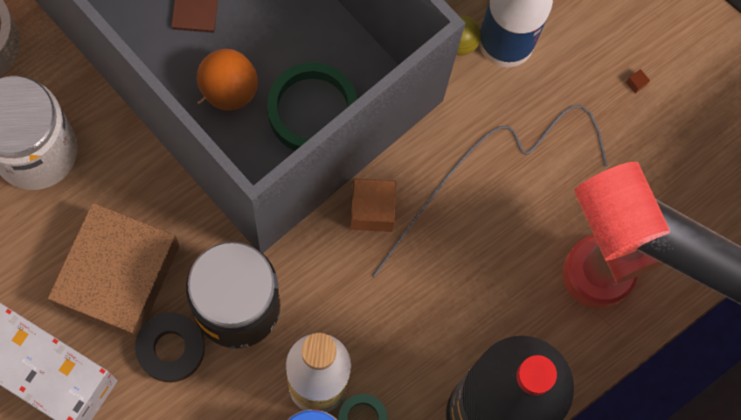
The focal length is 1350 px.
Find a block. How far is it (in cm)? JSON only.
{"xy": [373, 205], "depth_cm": 138.8}
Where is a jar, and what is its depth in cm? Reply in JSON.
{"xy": [233, 294], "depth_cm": 127.9}
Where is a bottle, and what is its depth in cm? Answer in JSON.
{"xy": [515, 383], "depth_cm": 110.4}
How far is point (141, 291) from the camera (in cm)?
135.3
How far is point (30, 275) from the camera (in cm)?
139.9
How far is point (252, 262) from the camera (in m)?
1.287
